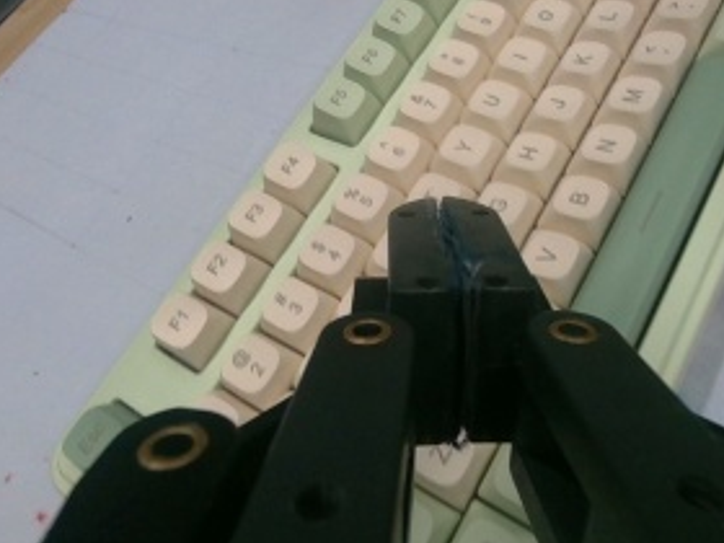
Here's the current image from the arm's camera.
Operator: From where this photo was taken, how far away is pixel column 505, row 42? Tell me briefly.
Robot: Measured from the camera, pixel column 505, row 42 is 0.182 meters away.
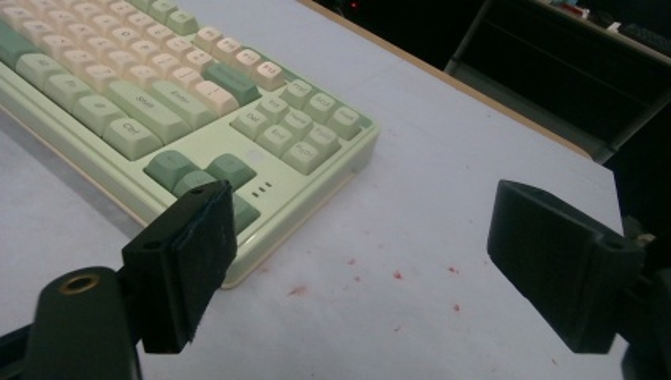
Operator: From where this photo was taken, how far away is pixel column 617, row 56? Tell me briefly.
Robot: Measured from the camera, pixel column 617, row 56 is 1.283 meters away.
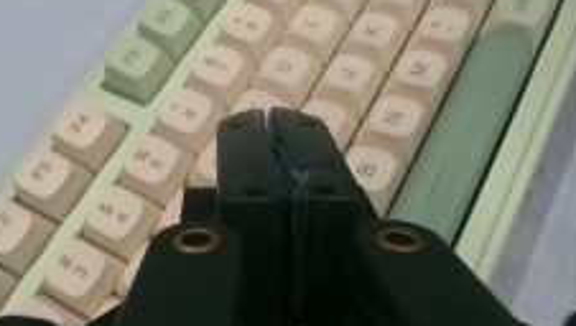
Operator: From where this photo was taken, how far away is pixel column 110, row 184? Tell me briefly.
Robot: Measured from the camera, pixel column 110, row 184 is 0.160 meters away.
